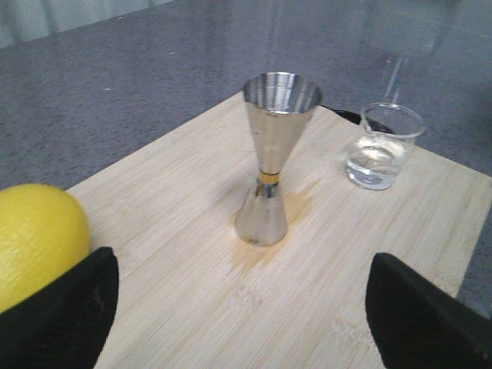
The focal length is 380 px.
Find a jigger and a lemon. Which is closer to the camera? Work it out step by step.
Jigger: pixel (270, 157), depth ≈ 23.5 cm
Lemon: pixel (34, 239), depth ≈ 19.6 cm
Depths: 19.6 < 23.5
Closer to the camera: lemon
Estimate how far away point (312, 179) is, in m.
0.34
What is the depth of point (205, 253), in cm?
26.9
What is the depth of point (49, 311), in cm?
7.4
